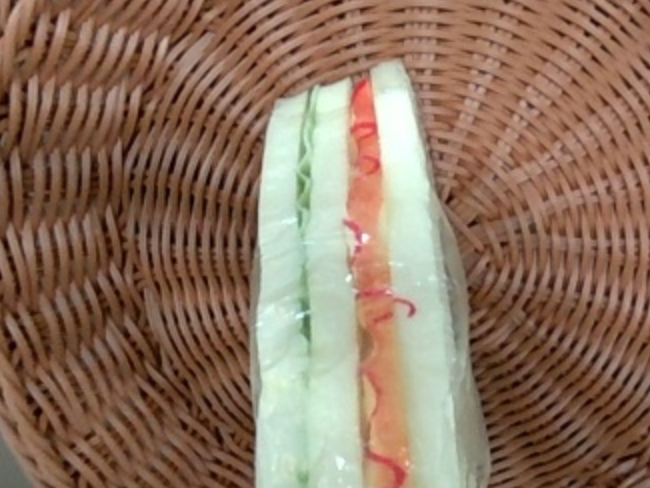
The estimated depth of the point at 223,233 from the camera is 280 millimetres.
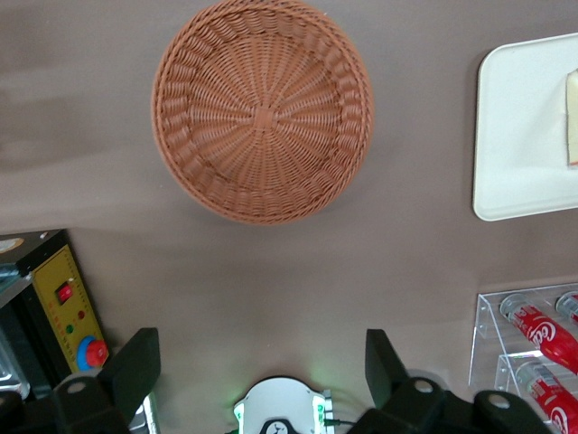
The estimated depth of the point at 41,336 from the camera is 496 millimetres.
